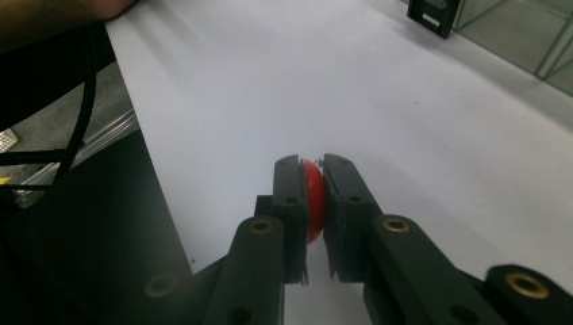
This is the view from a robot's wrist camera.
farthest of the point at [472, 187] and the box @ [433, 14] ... the box @ [433, 14]
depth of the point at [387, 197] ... 4.9 in
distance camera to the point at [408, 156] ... 5.2 in
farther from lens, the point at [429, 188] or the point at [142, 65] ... the point at [142, 65]
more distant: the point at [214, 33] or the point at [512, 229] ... the point at [214, 33]
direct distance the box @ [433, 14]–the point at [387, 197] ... 3.9 in
